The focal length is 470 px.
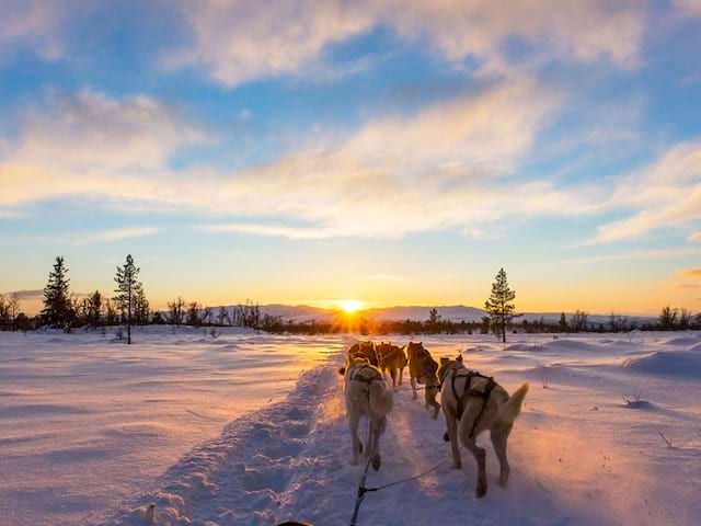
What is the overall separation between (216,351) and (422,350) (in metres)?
18.0

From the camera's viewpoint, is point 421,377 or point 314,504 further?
point 421,377

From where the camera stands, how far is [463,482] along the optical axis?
505 cm

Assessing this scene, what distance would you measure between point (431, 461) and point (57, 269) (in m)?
64.3

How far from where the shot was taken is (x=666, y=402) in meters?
9.30

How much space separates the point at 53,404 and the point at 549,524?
8.69 meters

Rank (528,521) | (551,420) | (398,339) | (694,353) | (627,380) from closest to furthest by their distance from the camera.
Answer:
(528,521), (551,420), (627,380), (694,353), (398,339)

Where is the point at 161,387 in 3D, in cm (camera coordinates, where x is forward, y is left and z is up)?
(1155, 462, -304)

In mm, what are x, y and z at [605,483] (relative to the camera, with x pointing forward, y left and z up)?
(4941, -2663, -2308)

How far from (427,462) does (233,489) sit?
2312 mm

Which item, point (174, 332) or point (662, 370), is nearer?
point (662, 370)

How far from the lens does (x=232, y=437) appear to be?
6.77m

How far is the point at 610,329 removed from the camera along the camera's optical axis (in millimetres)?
67688

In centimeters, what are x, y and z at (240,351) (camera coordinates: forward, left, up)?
(2614, 609, -488)

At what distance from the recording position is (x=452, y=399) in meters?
5.24

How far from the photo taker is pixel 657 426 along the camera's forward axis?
23.0ft

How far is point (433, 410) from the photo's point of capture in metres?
8.74

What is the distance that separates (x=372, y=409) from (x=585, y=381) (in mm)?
8679

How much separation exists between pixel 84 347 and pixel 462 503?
2932cm

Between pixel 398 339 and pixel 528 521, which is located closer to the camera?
pixel 528 521

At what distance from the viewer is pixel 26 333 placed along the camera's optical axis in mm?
49562

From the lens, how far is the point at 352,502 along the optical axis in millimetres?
4586

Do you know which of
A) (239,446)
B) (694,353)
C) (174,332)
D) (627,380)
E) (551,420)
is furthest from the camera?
(174,332)
